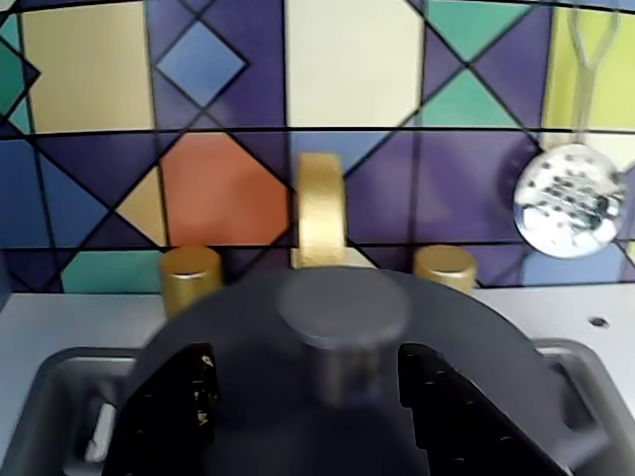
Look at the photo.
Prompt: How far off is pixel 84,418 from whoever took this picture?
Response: 22.5 cm.

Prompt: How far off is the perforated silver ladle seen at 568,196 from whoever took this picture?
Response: 26.3 cm.

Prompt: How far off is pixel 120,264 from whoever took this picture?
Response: 28.3 cm.

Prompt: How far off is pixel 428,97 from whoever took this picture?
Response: 25.8 cm.

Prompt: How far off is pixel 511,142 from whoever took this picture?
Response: 27.0 cm.

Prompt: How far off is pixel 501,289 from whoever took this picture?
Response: 30.7 cm.

